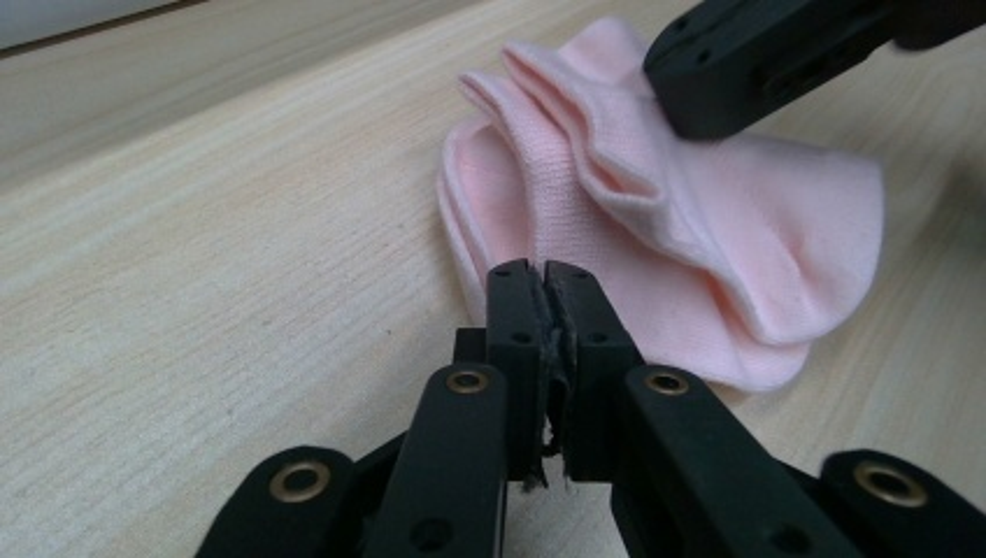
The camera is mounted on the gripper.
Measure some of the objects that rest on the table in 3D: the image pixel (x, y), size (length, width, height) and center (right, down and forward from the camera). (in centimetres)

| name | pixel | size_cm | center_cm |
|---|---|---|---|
| pink cloth | [722, 261] | [9.8, 7.0, 3.8] | [3.4, -1.5, 11.7] |

